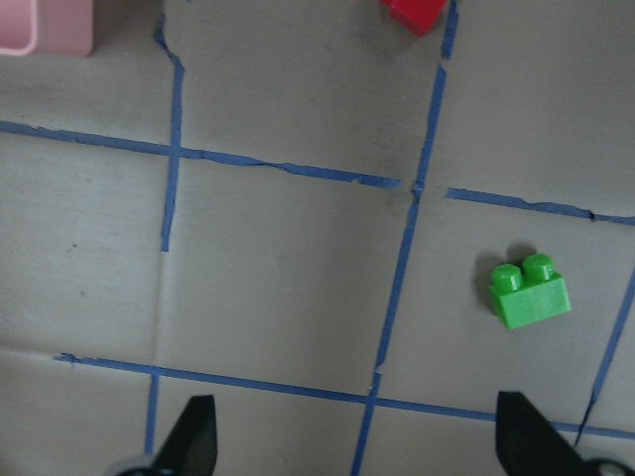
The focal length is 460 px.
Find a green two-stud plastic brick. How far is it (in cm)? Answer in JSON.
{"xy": [530, 297], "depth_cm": 43.7}
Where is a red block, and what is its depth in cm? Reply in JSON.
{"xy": [418, 15], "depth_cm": 37.6}
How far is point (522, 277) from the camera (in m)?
0.453
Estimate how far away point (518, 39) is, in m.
0.408
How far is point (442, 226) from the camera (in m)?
0.453
